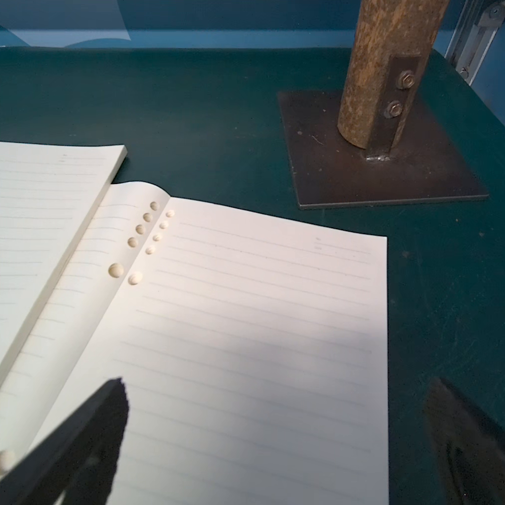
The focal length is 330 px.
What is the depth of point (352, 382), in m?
0.170
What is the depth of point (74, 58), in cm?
38.4
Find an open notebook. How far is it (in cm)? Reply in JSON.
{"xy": [233, 346], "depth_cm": 17.8}
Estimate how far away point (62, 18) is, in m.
0.379
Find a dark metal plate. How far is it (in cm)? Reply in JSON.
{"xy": [439, 175], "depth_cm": 27.5}
